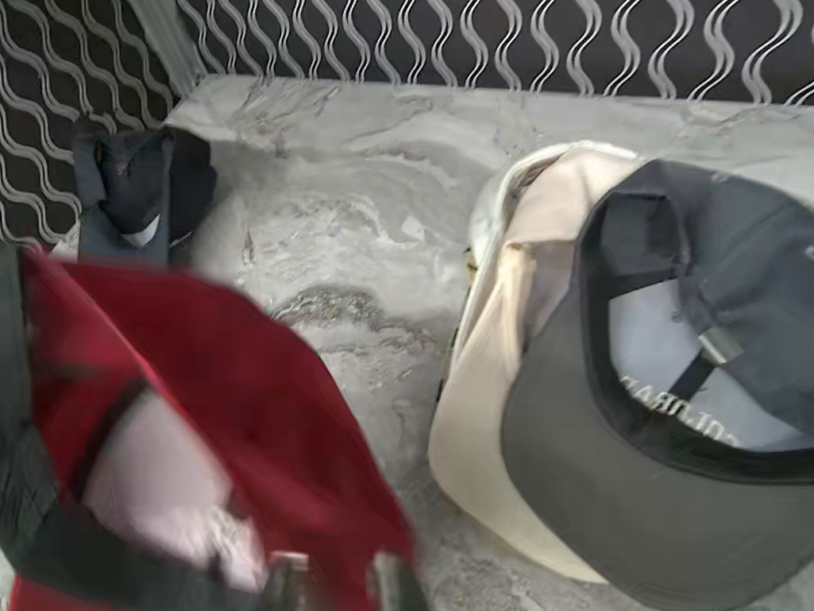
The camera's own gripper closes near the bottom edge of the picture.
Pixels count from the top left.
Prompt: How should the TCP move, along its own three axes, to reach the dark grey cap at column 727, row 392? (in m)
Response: The gripper should go 0.238 m right, 0.116 m down and 0.208 m forward.

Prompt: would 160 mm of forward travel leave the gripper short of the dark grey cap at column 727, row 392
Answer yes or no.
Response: Yes.

